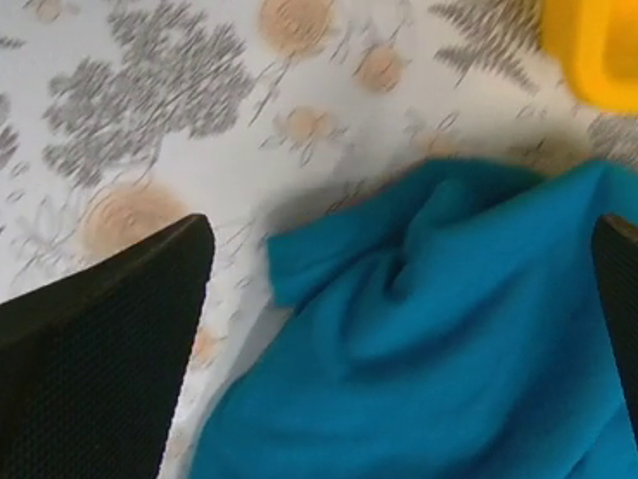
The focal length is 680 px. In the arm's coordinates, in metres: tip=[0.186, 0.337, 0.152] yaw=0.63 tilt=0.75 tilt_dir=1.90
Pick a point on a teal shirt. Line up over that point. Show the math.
Teal shirt: pixel (431, 405)
Spot straight below the gripper: (319, 134)
Offset right in the image: about 0.030 m
Offset up in the image: about -0.091 m
Image right, in the arm's axes = (cos(yaw), sin(yaw)) = (cos(0.63), sin(0.63)) = (0.808, 0.589)
Image up, in the arm's axes = (-sin(yaw), cos(yaw)) = (-0.589, 0.808)
Move = offset right * image right + offset up * image up = 0.030 * (0.808, 0.589) + (-0.091) * (-0.589, 0.808) = (0.078, -0.056) m
New position = tip + move = (0.186, 0.337) + (0.078, -0.056) = (0.264, 0.281) m
Length of the move = sqrt(0.078^2 + (-0.056)^2) = 0.096 m
Already lined up (within 0.02 m)? 0.096 >= 0.02, so no
